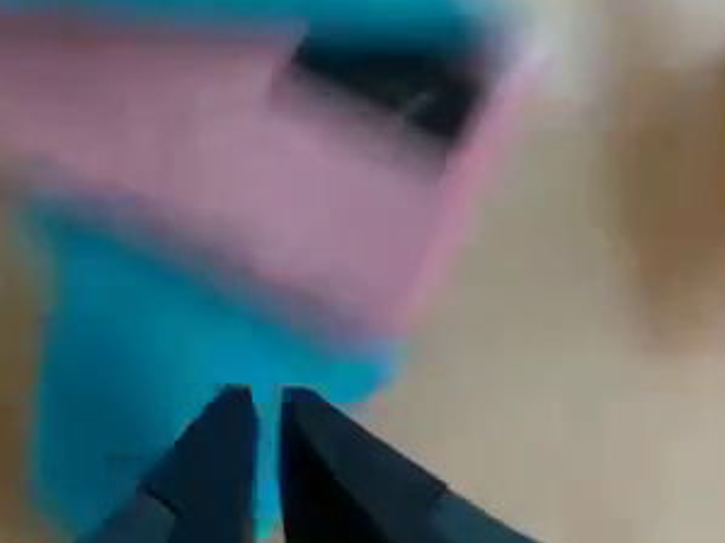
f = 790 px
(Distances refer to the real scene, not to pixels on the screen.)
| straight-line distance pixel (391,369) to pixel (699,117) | 117 millimeters. |
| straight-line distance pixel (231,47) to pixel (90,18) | 34 millimeters. |
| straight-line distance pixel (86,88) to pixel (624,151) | 145 millimeters. |
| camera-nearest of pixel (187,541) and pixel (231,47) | Pixel (187,541). |
